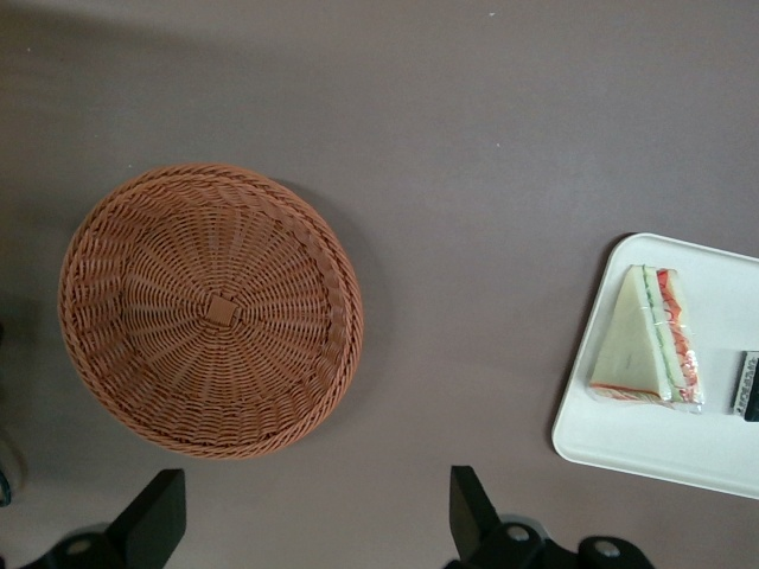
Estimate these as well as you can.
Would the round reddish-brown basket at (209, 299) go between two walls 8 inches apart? No.
